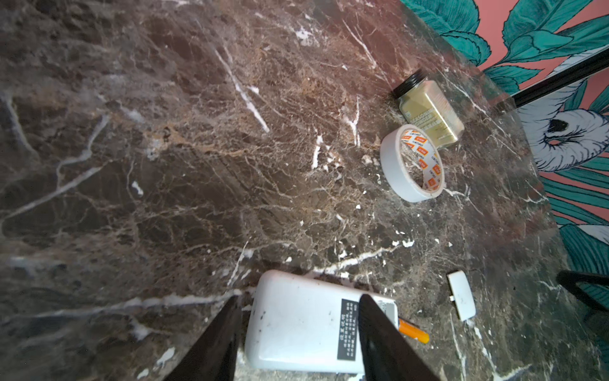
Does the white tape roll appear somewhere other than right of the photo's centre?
no
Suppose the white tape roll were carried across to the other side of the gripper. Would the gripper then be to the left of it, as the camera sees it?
no
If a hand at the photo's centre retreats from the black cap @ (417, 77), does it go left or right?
left
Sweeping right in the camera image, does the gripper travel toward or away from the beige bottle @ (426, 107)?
toward
